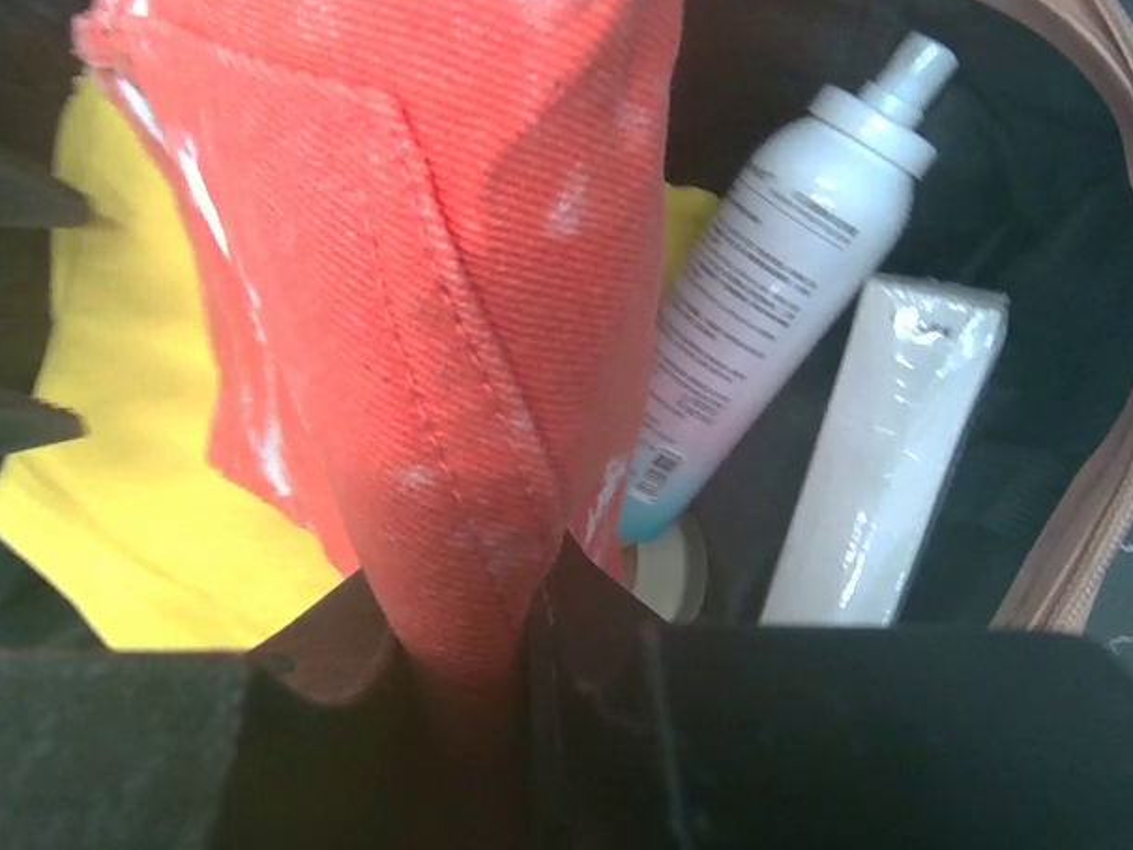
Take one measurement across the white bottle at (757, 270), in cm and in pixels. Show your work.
Physical size ~ 4.2 cm
Edge pixels: (706, 231), (828, 326)
Apparent size = sqrt((828 - 706)**2 + (326 - 231)**2) = 155 px
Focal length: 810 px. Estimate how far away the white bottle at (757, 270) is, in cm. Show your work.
Distance = focal length * physical size / apparent size = 810 * 4.2 / 155 = 21.9 cm
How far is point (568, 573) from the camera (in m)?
0.10
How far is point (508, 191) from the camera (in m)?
0.08
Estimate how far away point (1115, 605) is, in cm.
26.0
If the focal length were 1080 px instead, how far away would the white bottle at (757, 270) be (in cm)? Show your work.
Distance = focal length * physical size / apparent size = 1080 * 4.2 / 155 = 29.3 cm
